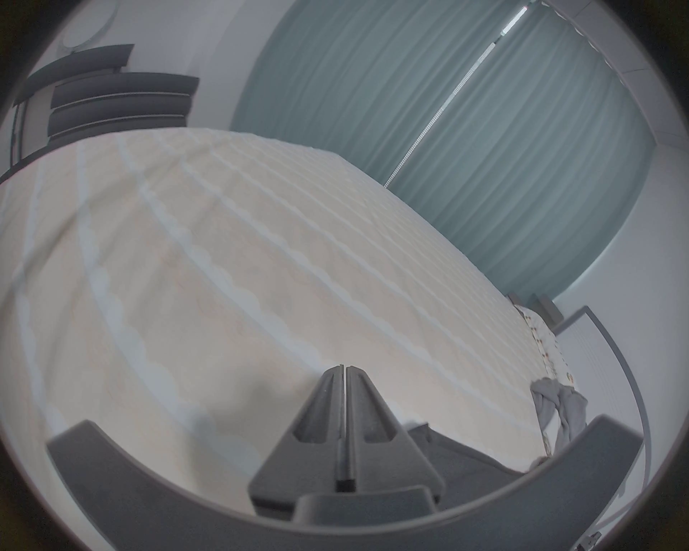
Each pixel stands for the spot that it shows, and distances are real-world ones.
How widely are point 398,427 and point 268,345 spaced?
0.093 metres

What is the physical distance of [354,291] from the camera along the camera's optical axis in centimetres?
19.9

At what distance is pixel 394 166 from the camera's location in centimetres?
110.5

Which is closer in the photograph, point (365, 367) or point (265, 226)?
point (365, 367)

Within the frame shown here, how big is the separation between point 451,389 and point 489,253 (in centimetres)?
134.3

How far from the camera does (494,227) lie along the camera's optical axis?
1.026m

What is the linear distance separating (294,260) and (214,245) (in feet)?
0.250

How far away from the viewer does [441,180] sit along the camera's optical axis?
1.037 m

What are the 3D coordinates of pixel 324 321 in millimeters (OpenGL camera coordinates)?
(-15, -39, -152)

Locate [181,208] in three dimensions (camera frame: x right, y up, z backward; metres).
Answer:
(-0.162, 0.067, -0.142)

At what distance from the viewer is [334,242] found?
0.247 m

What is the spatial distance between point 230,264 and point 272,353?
8.0cm

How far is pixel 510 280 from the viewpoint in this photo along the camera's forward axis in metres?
1.120

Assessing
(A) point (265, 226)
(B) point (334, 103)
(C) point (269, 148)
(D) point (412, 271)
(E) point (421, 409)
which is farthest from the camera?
(B) point (334, 103)

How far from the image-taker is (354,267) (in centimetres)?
23.0

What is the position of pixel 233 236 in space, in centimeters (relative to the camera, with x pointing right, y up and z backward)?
(-10.4, 3.6, -15.8)

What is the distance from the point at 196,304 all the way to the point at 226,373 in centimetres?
5.0

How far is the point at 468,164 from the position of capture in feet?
3.028

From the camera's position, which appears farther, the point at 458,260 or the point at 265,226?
the point at 458,260

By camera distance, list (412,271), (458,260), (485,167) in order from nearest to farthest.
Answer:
(412,271) → (458,260) → (485,167)

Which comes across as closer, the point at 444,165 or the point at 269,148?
the point at 269,148

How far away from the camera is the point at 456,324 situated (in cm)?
28.3

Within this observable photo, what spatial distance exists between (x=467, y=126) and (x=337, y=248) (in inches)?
51.29
